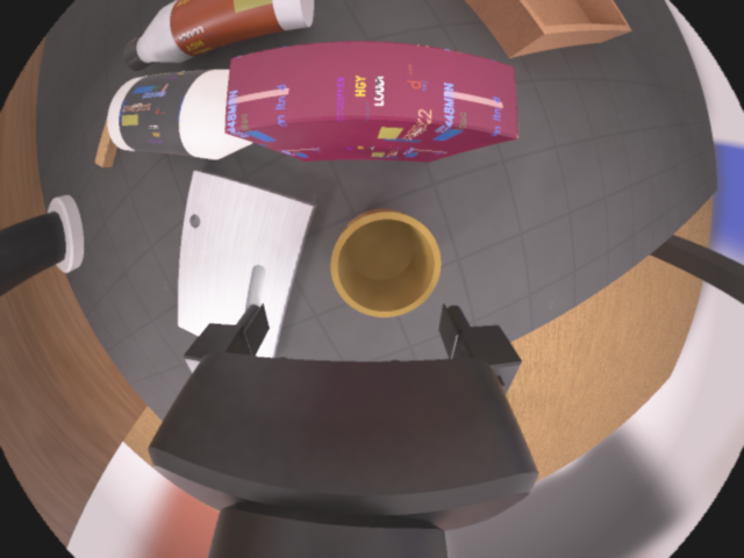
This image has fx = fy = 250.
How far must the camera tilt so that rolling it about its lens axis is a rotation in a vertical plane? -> roughly 69 degrees
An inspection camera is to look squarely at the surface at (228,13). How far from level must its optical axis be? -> roughly 43 degrees
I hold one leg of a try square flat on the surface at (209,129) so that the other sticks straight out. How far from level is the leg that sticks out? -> roughly 48 degrees
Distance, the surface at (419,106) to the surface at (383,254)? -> roughly 12 centimeters
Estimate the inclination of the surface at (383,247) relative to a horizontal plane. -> roughly 0 degrees
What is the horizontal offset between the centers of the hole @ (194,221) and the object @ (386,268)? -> roughly 13 centimeters
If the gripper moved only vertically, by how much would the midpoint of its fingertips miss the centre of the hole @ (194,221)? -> roughly 12 centimeters
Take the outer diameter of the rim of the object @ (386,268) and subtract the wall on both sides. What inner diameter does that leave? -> roughly 5 centimeters
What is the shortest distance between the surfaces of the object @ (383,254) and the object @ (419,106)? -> roughly 3 centimeters
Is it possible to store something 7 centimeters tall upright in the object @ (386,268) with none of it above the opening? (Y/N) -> N
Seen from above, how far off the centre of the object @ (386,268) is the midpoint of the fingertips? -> roughly 3 centimeters
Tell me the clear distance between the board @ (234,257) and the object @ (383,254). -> roughly 2 centimeters
